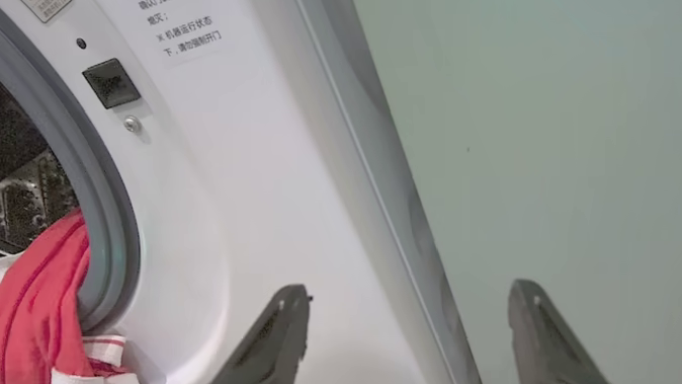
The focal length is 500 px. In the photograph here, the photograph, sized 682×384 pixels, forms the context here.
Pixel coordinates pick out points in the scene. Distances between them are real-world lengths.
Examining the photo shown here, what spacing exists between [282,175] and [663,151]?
0.188 m

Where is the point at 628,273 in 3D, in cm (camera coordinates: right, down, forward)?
(16.4, 4.7, 26.2)

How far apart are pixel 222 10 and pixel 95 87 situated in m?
0.095

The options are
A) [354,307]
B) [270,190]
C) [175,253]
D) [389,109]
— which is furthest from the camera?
[175,253]

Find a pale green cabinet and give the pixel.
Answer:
[667,106]

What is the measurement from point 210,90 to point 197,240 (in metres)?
0.118

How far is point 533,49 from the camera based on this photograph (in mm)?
208

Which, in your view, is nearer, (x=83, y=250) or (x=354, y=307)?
(x=354, y=307)

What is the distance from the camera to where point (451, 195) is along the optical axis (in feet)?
0.840

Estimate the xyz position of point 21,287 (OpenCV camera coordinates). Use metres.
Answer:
(-0.251, 0.076, 0.413)

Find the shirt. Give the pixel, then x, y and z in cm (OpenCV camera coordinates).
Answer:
(40, 307), at (-22.4, 8.8, 39.1)

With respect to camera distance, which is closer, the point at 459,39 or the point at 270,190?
the point at 459,39

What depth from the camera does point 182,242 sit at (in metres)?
0.330

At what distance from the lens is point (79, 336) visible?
0.372 meters

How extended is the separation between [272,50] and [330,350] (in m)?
0.205

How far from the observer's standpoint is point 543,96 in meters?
0.218

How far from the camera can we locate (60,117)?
0.289m

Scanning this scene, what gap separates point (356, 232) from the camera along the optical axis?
0.904 ft

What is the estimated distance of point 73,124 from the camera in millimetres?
293
